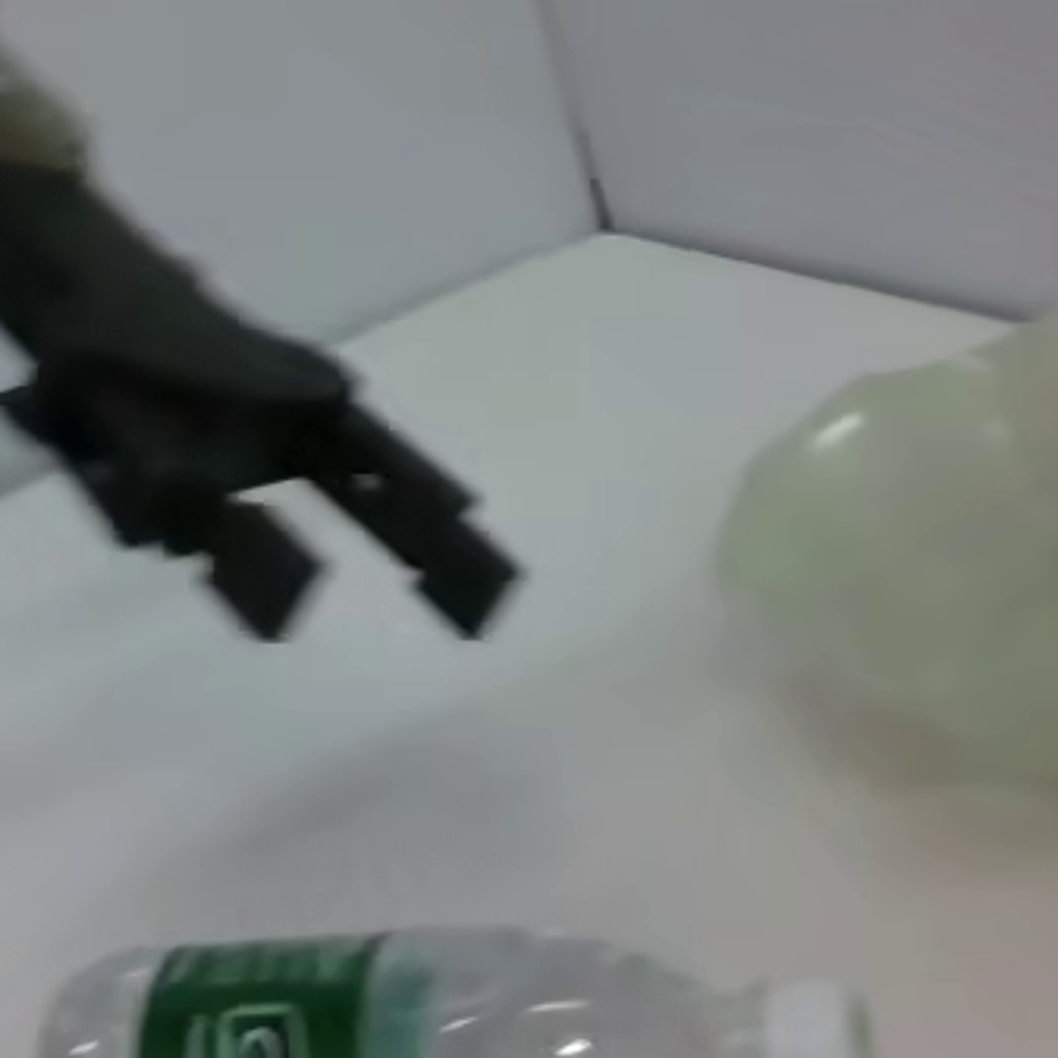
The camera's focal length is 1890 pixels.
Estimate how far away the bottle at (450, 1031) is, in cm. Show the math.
Physical span ~ 18.6 cm
Opposite edges: (45, 1031), (868, 1031)
Span in the image = 868 - 45 = 823 px
Depth = focal length * physical span / span in the image = 1890 * 18.6 / 823 = 42.7 cm
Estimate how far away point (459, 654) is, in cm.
65.4
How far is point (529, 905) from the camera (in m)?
0.512
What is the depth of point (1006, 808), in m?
0.485
